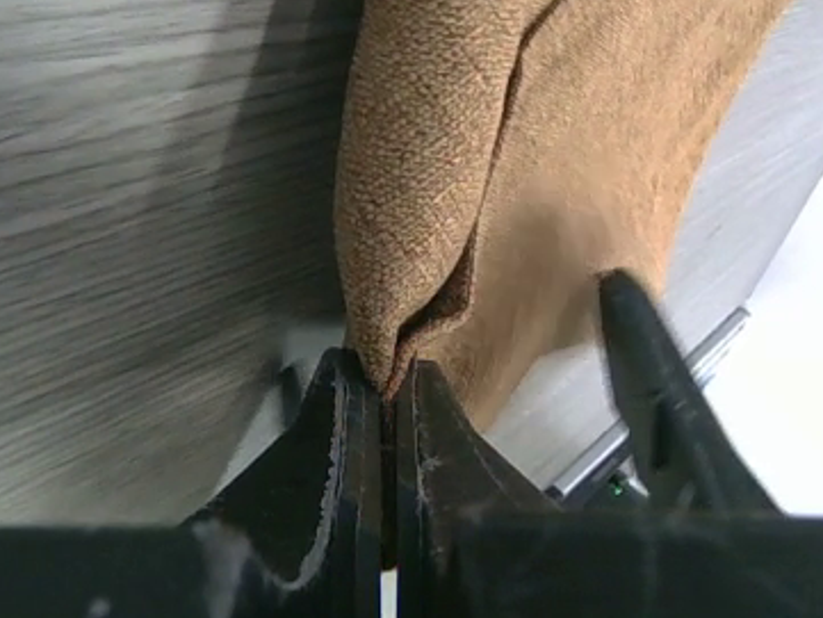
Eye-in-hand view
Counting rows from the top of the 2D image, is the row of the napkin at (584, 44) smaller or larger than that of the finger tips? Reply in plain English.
The row number is smaller for the napkin at (584, 44).
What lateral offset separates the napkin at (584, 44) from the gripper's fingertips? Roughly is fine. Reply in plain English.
Should be 0.04 meters right.
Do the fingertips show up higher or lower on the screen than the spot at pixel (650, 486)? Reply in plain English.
The fingertips are higher in the picture.
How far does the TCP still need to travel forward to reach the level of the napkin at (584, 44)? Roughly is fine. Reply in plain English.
It's 0.07 meters.
